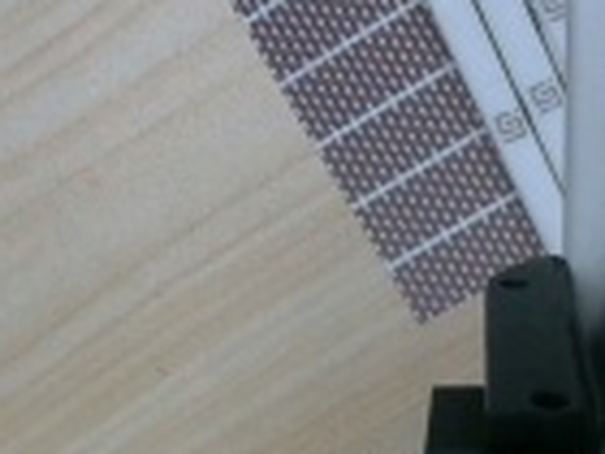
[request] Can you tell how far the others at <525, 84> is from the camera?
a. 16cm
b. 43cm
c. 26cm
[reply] a
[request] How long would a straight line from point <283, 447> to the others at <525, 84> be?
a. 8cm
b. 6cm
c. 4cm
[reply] a
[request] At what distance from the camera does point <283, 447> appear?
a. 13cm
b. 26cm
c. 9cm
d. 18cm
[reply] d
